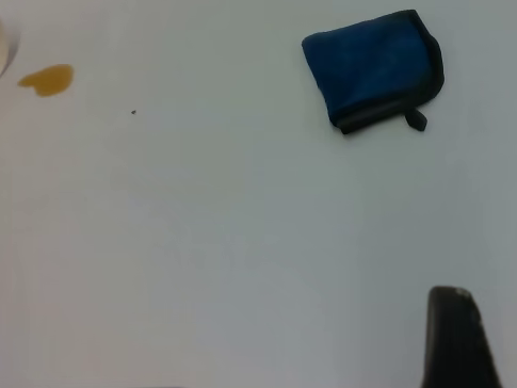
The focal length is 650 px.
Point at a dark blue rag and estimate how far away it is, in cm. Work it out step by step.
Location: (376, 68)
Endpoints: (323, 93), (442, 63)
Apparent size = √((442 − 323)² + (93 − 63)²) = 123 px
Real size ≈ 11.1 cm
Depth = focal length × real size ÷ apparent size = 650 × 11.1 ÷ 123 = 58.7 cm
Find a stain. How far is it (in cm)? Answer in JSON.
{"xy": [51, 80], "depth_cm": 60.5}
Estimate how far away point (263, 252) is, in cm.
50.4
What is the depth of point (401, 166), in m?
0.538
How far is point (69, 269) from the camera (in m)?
0.505
